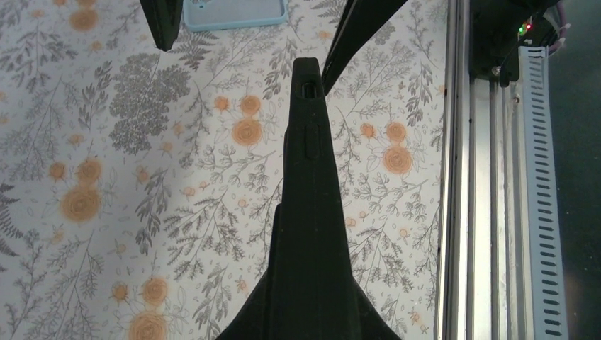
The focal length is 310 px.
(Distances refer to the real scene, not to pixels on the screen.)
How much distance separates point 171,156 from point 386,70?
32.6cm

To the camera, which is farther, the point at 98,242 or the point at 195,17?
the point at 195,17

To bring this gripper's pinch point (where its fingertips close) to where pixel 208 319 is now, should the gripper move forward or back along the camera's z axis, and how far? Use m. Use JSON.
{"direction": "forward", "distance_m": 0.245}

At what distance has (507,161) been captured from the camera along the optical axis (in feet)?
1.35

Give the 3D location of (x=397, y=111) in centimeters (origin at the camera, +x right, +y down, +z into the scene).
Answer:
(13.5, -8.1, 43.1)

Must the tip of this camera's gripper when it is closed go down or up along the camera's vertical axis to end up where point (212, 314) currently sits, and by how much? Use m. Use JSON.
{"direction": "down", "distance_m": 0.128}

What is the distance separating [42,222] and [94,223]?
0.06 metres

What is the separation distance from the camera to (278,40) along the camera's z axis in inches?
17.97

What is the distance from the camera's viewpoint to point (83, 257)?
13.87 inches

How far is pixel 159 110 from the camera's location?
41.2 cm

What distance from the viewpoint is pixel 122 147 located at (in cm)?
39.4

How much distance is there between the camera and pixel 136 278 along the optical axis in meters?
0.35

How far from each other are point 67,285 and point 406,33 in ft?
1.84

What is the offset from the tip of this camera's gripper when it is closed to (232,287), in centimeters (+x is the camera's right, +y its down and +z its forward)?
(-8.1, 10.2, 25.6)

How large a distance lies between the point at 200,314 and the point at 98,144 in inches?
9.86

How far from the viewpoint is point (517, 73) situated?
44.8 cm

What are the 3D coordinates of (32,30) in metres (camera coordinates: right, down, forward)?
(-0.388, -0.200, 0.439)

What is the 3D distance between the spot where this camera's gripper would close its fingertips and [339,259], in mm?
41

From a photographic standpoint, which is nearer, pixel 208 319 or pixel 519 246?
pixel 208 319

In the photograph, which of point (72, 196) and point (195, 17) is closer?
point (72, 196)

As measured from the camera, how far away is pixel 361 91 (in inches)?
17.22

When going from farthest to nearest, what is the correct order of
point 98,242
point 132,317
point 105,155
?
point 105,155 > point 98,242 > point 132,317

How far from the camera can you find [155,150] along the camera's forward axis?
0.40 meters

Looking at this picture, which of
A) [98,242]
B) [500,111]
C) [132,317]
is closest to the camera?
[132,317]

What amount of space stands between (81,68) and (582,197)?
0.70 metres

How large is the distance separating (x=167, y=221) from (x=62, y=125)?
0.20 metres

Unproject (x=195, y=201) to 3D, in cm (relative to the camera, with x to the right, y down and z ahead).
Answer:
(-13.2, 4.0, 37.9)
